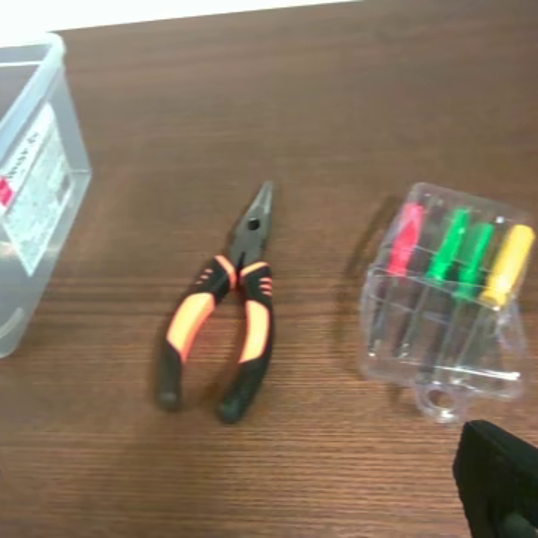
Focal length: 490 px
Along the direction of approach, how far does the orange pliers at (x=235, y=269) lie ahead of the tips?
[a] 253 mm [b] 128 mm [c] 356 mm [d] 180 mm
[d] 180 mm
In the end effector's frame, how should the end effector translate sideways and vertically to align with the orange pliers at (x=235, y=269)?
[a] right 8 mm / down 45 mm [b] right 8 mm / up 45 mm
[a] right 8 mm / down 45 mm
